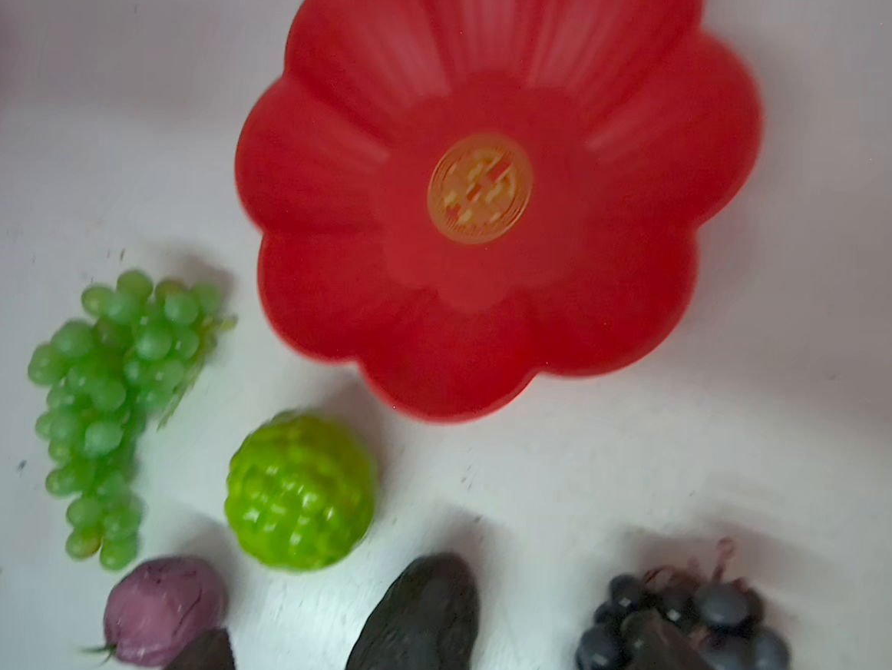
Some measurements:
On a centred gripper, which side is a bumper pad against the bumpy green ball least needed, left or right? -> Right
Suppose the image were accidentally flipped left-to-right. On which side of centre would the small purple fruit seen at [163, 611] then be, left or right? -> Right
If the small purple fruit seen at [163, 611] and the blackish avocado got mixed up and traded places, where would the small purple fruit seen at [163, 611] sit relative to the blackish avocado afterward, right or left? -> Right
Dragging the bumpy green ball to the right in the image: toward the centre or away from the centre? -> Toward the centre
